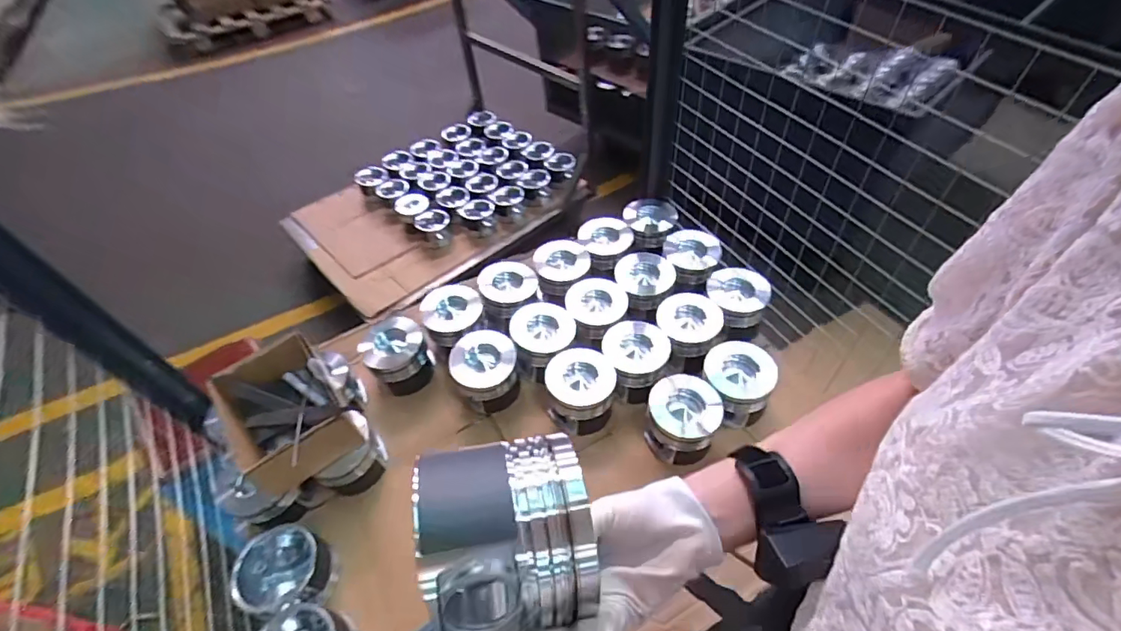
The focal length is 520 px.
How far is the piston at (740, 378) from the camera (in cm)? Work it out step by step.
Edge pixels: (740, 340), (740, 427)
Physical size ~ 14.7 cm
Size in pixels = 427 - 340 = 87 px
Depth = focal length * physical size / size in pixels = 520 * 14.7 / 87 = 87.9 cm
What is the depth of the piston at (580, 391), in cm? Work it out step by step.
Edge pixels: (580, 347), (580, 435)
Physical size ~ 15.2 cm
Size in pixels = 435 - 347 = 88 px
Depth = focal length * physical size / size in pixels = 520 * 15.2 / 88 = 89.8 cm
